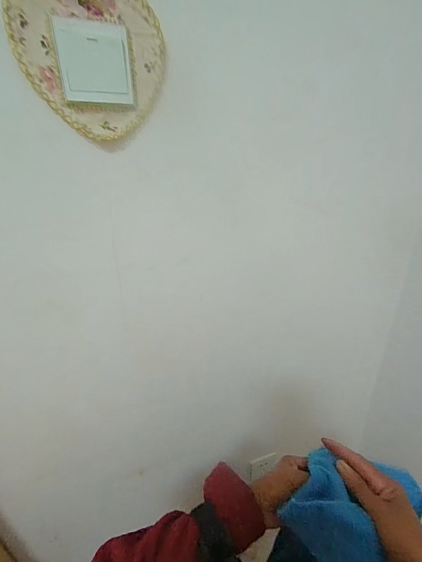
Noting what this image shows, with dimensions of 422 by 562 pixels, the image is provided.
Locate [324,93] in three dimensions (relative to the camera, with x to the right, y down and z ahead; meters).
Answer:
(0.275, -0.453, 0.644)

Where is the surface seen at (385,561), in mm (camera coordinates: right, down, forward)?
(183, 293, 278)

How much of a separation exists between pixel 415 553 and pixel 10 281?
769mm

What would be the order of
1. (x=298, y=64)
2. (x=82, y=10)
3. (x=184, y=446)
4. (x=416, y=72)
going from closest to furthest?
(x=82, y=10)
(x=416, y=72)
(x=298, y=64)
(x=184, y=446)

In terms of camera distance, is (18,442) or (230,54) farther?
(230,54)

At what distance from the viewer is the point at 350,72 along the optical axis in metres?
0.608

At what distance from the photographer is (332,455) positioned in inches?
13.89

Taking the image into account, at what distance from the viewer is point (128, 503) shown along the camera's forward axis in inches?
25.46

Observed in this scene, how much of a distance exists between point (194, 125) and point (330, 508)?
806 millimetres

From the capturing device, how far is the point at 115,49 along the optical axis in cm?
32.7

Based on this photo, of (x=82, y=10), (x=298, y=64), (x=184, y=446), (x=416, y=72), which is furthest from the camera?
(x=184, y=446)

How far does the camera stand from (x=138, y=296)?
77.8cm

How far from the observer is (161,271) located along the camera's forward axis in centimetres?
79.8

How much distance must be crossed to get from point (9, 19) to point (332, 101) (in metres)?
0.645

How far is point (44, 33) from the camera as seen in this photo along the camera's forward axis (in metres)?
0.311

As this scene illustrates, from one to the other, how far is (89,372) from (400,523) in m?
0.658

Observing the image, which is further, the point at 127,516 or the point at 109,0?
the point at 127,516

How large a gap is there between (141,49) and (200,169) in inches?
17.24

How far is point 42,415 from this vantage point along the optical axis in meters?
0.612

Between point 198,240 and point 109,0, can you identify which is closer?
point 109,0

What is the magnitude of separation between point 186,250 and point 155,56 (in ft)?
1.620

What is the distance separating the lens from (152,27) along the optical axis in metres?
0.335

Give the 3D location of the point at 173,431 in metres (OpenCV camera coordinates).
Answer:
(-0.102, 0.414, 0.734)
